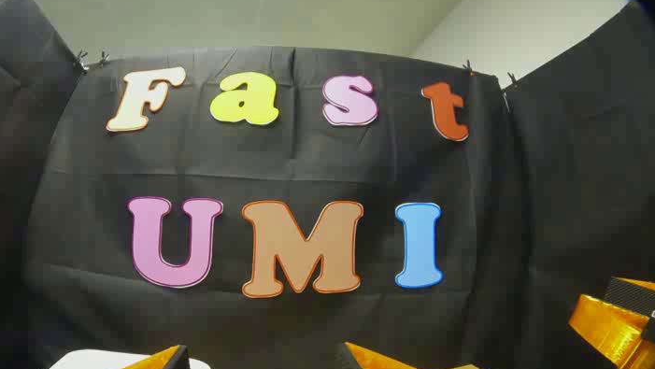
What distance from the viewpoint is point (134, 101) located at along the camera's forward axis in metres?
0.86

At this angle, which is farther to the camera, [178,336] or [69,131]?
[69,131]

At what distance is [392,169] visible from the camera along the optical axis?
0.88m

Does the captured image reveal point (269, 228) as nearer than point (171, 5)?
Yes

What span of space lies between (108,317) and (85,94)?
968mm

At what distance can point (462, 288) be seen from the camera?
2.617 ft

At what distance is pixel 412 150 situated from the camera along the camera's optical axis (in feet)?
2.97

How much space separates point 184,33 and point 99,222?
2.18 metres

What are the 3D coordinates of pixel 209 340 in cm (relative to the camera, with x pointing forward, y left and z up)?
(66.8, 31.1, -49.7)

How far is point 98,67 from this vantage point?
913mm

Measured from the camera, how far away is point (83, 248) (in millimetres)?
641

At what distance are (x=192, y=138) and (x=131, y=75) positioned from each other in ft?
1.64

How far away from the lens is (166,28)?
192.1 cm

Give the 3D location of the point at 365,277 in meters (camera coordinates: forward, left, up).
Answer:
(0.787, -0.116, -0.292)

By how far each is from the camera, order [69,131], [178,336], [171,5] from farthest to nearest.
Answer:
[171,5] > [69,131] > [178,336]

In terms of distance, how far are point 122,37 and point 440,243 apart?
9.518 ft

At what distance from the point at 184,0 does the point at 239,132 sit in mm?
1891

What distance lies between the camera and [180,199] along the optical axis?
2.455 ft

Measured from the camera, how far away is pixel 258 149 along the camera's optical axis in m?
0.85

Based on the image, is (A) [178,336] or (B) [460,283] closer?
(A) [178,336]

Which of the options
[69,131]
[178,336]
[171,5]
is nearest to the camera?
[178,336]

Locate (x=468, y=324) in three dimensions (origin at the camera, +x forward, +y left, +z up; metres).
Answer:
(0.748, -0.464, -0.466)

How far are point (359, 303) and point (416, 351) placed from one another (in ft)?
0.91
